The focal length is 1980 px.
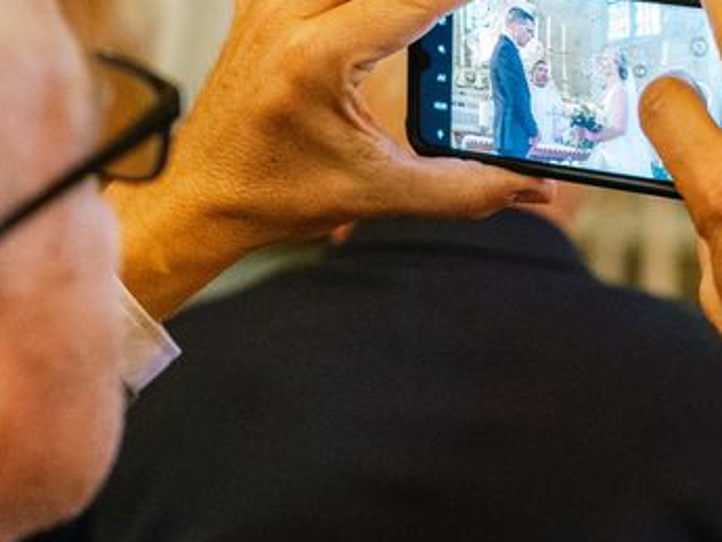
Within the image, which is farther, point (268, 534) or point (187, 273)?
point (268, 534)

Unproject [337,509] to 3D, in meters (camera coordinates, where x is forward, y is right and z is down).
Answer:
(1.56, -0.02, 0.19)

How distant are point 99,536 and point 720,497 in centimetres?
54

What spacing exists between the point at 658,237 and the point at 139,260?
10.5 feet

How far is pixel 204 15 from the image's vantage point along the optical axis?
431 centimetres

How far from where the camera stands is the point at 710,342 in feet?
5.26

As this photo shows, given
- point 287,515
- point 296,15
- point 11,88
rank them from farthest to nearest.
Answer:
point 287,515
point 296,15
point 11,88

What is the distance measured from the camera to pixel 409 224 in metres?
1.70

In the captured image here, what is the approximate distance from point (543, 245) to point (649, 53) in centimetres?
61

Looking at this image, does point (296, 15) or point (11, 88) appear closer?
point (11, 88)

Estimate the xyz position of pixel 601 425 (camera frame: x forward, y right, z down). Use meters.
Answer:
(1.54, 0.19, 0.12)

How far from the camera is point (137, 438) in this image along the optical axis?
1687mm

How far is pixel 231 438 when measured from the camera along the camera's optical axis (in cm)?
161

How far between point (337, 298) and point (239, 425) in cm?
15

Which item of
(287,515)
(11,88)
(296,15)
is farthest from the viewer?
(287,515)

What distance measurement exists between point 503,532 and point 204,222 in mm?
494

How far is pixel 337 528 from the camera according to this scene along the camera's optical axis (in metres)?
1.56

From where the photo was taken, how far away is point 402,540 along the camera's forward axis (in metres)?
1.55

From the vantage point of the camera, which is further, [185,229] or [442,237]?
[442,237]

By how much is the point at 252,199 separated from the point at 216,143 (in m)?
0.04

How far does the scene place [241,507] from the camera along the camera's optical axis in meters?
1.58

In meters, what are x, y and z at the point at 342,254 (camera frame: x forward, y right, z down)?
(1.73, -0.02, -0.01)

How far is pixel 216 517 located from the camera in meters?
1.60
